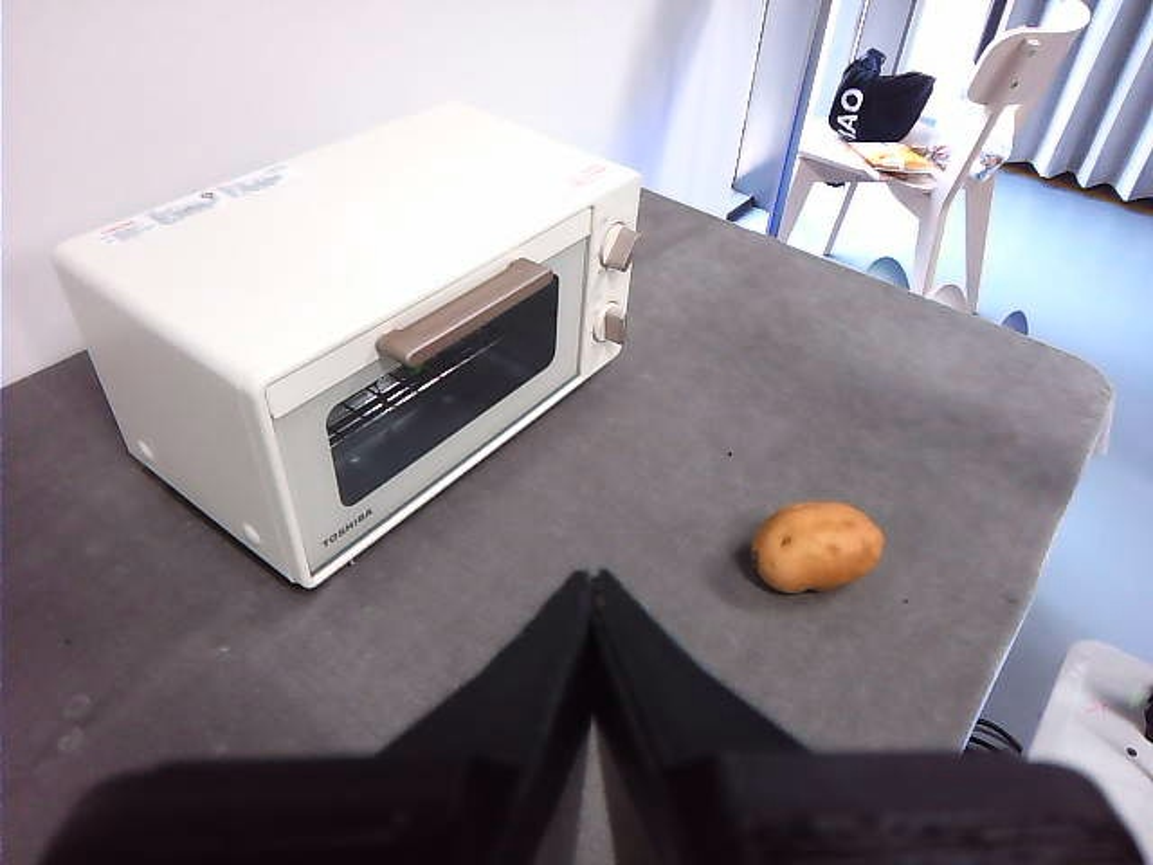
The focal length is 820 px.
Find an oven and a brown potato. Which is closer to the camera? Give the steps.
Oven: at (359, 325), depth ≈ 47.1 cm
Brown potato: at (820, 546), depth ≈ 56.8 cm
Compare the depths: 47.1 < 56.8
Closer to the camera: oven
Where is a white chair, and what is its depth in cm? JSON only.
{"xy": [1016, 69], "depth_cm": 162.8}
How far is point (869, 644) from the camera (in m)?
0.571
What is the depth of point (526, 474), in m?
0.675
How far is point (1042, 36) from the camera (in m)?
1.592
